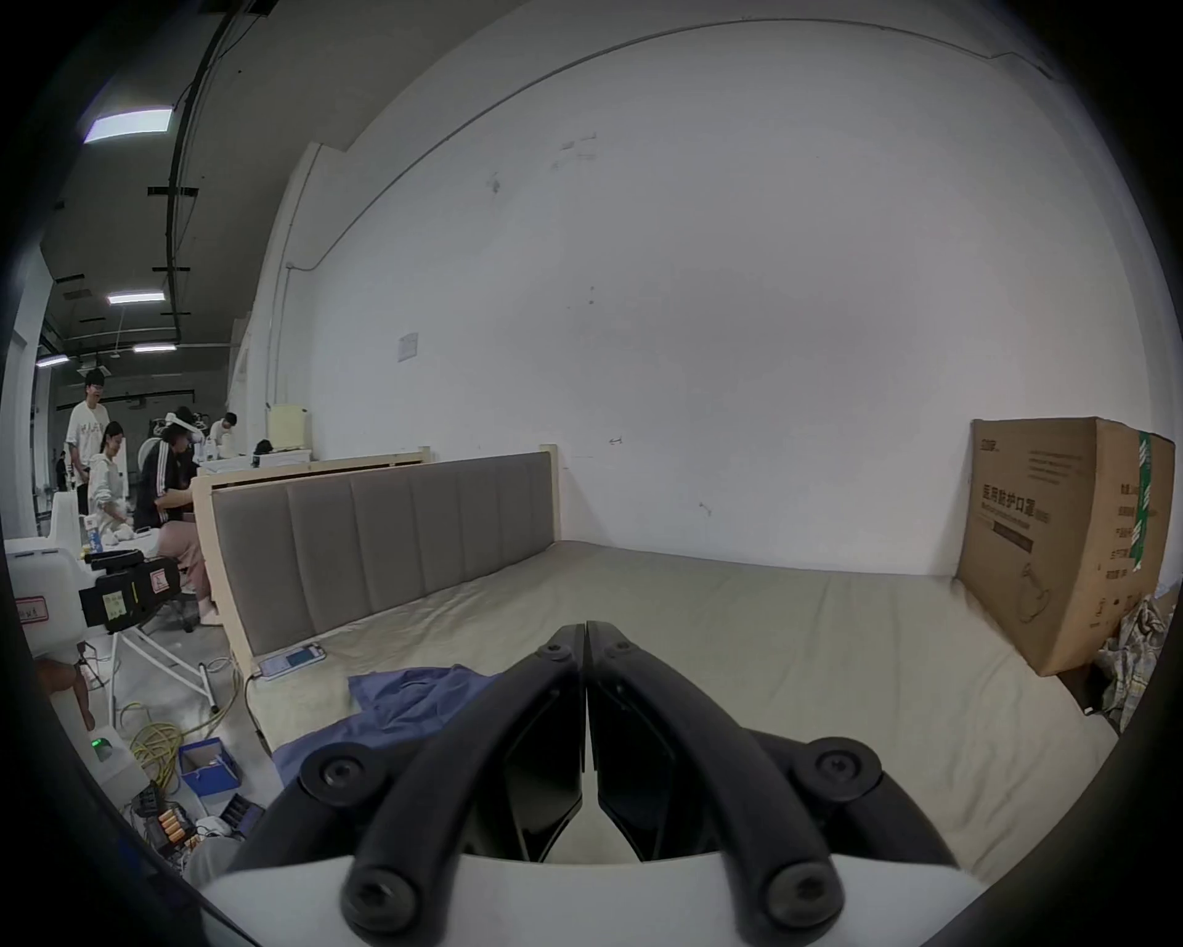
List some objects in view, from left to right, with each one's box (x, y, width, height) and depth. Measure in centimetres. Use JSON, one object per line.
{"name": "gray upholstered headboard", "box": [212, 451, 344, 204], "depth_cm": 55.9}
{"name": "blue cloth", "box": [272, 665, 223, 120], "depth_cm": 42.6}

